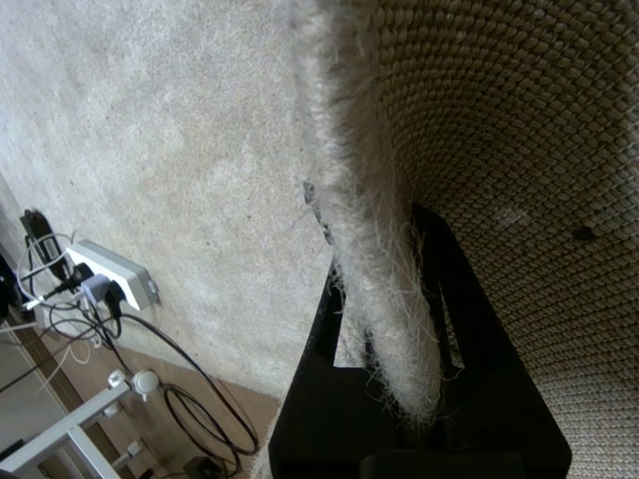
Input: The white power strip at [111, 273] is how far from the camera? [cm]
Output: 67.7 cm
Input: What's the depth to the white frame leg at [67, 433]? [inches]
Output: 34.1 in
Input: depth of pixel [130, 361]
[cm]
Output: 100.5 cm
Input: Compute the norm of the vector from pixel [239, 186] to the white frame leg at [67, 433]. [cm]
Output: 71.5 cm
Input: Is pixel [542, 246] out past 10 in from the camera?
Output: No
